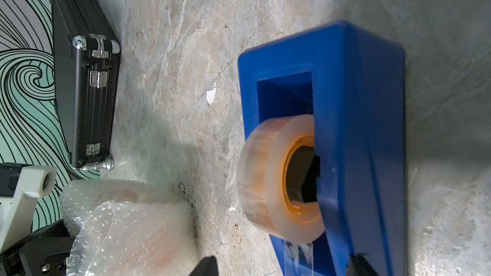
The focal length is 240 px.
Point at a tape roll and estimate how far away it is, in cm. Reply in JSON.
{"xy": [261, 175], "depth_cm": 8.7}
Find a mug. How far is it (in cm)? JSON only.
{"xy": [156, 256], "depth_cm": 24.2}
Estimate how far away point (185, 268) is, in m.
0.284
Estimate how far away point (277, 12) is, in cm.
18.2
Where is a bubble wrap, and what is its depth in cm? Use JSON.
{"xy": [122, 215], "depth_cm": 21.1}
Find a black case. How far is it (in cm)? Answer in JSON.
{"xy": [86, 73], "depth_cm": 39.9}
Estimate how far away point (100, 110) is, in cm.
46.0
